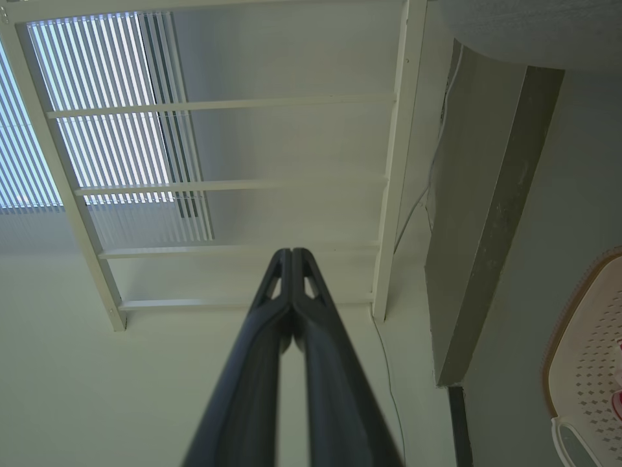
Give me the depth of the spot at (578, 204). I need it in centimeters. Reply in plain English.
The depth of the spot at (578, 204) is 56.9 centimeters.
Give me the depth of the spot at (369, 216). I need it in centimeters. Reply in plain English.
The depth of the spot at (369, 216) is 109.8 centimeters.
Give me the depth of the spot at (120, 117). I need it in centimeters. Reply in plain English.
The depth of the spot at (120, 117) is 74.8 centimeters.
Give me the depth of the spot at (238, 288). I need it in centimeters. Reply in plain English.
The depth of the spot at (238, 288) is 104.3 centimeters.
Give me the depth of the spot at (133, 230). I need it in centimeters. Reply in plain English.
The depth of the spot at (133, 230) is 102.0 centimeters.
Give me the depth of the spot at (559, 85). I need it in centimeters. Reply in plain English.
The depth of the spot at (559, 85) is 58.4 centimeters.
